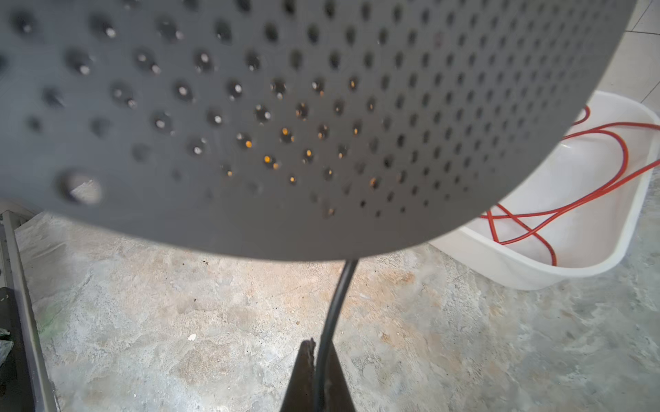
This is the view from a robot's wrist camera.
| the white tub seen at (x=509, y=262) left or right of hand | Right |
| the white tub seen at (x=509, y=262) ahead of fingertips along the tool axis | 88 mm |
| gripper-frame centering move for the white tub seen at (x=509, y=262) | Right 156 mm; down 23 mm |
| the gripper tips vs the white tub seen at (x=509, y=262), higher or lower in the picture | Lower |
